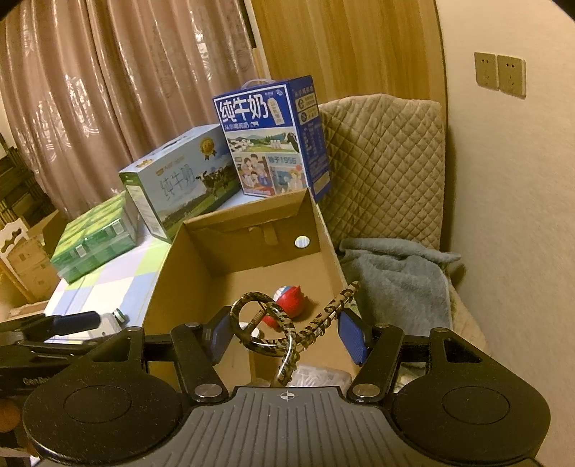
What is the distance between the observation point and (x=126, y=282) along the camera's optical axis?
53.5cm

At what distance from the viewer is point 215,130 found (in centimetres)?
62.1

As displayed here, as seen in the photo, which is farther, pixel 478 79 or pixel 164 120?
pixel 164 120

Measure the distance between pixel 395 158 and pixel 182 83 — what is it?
1.191 metres

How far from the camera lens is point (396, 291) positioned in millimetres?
631

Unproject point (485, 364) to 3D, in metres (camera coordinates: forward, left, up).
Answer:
(0.057, -0.058, -0.034)

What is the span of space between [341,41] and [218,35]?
0.954 m

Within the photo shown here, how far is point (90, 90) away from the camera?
1.068 meters

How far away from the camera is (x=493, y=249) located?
1.931ft

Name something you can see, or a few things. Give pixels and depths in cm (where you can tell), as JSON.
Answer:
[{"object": "grey blanket", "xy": [395, 280], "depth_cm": 64.9}, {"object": "open cardboard box", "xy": [168, 266], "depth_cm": 33.7}, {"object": "tortoiseshell hair clip", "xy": [272, 323]}, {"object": "quilted cushion", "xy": [380, 158], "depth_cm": 64.4}]

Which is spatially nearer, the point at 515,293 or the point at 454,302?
the point at 515,293

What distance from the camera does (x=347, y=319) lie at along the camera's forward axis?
0.120m

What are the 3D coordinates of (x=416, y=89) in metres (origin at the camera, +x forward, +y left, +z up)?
(0.584, -0.356, 0.438)

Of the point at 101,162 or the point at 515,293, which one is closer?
the point at 515,293

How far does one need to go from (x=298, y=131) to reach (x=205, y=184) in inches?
10.99

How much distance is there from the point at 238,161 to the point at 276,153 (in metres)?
0.129

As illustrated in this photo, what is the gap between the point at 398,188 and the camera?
68.9cm

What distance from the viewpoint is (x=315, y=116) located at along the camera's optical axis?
0.522 meters
